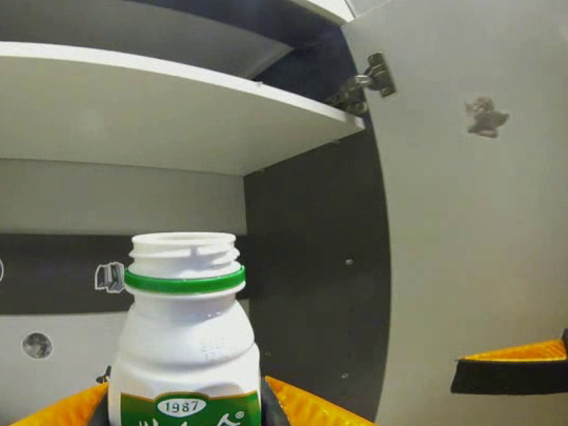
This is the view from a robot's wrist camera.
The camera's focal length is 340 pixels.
Query: depth check: point <45, 222> vs point <323, 88>, which is farther
Result: Point <323, 88>
Query: How far away does point <176, 147> sit from the point where this was shot? A rough figure will do. Say it as you would aloud.
Result: Three hundred eighty-nine millimetres
Query: What's the depth of point <13, 350> in this frame? A rough figure will do. Say it as you would aloud.
Result: Two hundred eighty-one millimetres
Query: Say how far point <13, 350> is from point <93, 57>. A rough figure will do. Say it as you would aloud.
Result: Three hundred ninety-three millimetres
